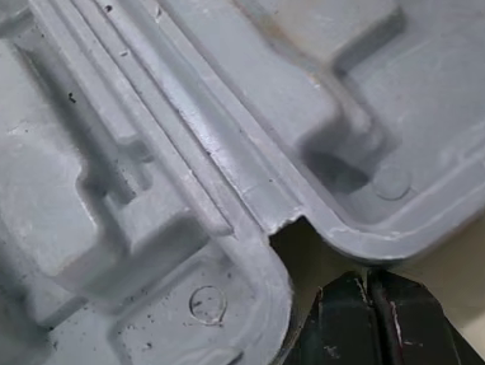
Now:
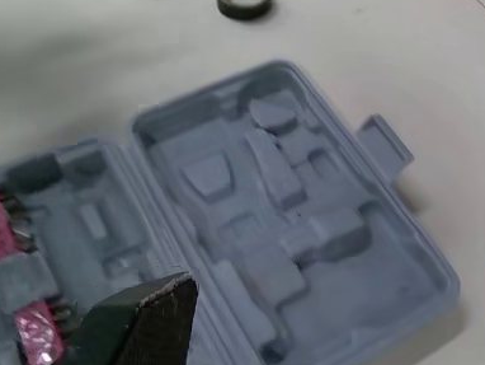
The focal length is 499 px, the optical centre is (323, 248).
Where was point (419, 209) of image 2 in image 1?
out of view
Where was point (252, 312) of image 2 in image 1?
[273, 76]
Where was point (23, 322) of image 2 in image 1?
out of view
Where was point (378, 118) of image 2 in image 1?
out of view
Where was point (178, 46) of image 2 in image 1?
out of view
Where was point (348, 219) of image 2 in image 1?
out of view
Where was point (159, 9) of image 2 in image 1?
out of view
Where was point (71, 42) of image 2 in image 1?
out of view
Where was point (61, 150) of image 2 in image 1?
out of view
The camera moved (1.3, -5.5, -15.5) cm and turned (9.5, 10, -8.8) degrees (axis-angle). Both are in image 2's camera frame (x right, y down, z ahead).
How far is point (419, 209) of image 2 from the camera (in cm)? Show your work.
In image 1: out of view, so can't triangulate
Estimated depth ~ 31.6 cm
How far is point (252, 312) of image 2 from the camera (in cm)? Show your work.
In image 1: (273, 76)
Lens distortion: small
Corrected for the turn = (273, 76) rotated by (-9.5, -10, 8.8) degrees = (208, 149)
Parallax in y = 149 - 312 = -163 px
Pixels from centre = 149 - 248 = -99 px
Depth = (focal length * move down - pixels from centre * move ahead) / parallax = (499 * (-5.5) - (-99) * (-15.5)) / (-163) = (-2744.5 - 1534.5) / (-163) = -4279 / (-163) = 26.3 cm
